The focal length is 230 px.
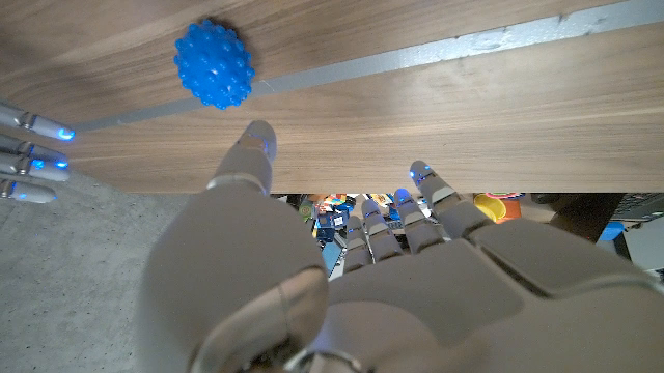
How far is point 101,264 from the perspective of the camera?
65.6cm

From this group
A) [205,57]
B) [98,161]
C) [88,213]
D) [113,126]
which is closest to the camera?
[205,57]

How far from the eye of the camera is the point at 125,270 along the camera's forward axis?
2.330 feet

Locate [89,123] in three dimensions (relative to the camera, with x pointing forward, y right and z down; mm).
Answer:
(359, -380, -107)

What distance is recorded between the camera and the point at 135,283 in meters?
0.734

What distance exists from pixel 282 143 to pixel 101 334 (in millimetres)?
797

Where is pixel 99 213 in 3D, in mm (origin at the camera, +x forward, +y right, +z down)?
(653, -665, 42)

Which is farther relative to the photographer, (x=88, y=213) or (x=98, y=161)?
(x=88, y=213)

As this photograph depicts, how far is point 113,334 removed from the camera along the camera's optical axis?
0.682 metres

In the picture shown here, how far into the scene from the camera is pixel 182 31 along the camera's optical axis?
198mm

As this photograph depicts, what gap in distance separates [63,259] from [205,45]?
769 mm

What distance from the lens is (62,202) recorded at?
1.926ft

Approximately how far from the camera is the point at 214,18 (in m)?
0.183

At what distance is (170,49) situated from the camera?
0.214 metres

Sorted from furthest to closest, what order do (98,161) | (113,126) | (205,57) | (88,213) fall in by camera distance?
(88,213)
(98,161)
(113,126)
(205,57)

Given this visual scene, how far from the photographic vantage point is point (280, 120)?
0.288 m

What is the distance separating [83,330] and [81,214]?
28.6cm

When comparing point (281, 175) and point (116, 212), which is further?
point (116, 212)

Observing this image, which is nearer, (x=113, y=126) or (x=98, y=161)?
(x=113, y=126)

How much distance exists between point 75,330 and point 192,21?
2.746 feet

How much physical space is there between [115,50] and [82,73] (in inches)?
3.10

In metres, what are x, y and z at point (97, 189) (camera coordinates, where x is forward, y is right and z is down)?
(0.650, -0.668, -0.023)

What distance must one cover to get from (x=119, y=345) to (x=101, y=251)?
0.899 feet
